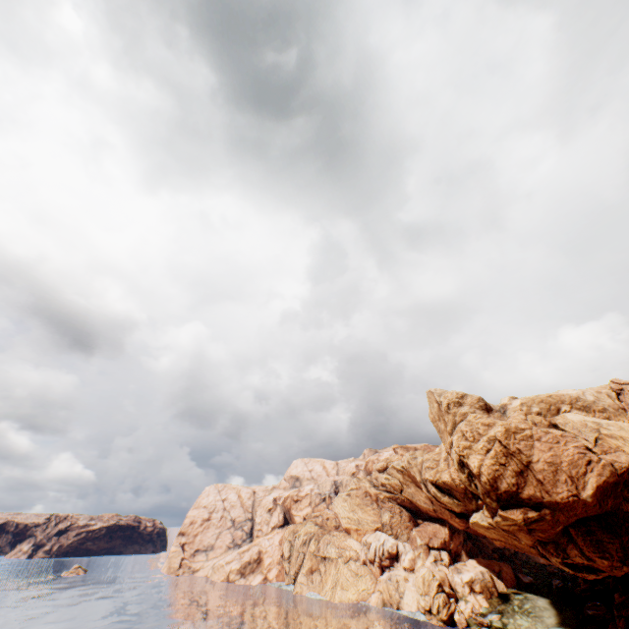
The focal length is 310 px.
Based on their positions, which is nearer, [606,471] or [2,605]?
[606,471]

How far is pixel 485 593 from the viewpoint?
222 ft

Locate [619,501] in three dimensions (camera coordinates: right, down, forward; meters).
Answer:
(47.51, 29.15, 48.97)

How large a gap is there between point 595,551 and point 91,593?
10895 centimetres

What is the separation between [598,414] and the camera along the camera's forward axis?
200 ft

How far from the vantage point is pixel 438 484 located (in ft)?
245

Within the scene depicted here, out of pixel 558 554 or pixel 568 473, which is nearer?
pixel 568 473

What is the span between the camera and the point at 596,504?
46812 millimetres

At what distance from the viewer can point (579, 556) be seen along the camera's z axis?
167 feet

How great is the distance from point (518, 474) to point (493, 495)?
596 centimetres

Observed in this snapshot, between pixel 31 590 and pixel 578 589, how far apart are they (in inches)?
5033

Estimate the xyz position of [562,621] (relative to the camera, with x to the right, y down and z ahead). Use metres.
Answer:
(46.06, 57.01, 58.38)

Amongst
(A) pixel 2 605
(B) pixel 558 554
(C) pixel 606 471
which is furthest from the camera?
(A) pixel 2 605

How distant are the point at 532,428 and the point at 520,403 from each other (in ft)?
40.2

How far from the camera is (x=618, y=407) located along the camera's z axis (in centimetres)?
6353

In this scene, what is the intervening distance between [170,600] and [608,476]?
9337 centimetres

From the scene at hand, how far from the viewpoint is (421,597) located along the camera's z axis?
66625mm

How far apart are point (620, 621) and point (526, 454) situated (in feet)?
95.8

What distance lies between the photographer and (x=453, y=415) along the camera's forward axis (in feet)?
218

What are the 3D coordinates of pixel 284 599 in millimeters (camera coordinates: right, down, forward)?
(-7387, 70113, 77500)

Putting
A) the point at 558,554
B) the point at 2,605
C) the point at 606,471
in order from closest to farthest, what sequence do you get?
the point at 606,471 → the point at 558,554 → the point at 2,605

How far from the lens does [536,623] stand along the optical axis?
2355 inches

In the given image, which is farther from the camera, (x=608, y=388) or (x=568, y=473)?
(x=608, y=388)
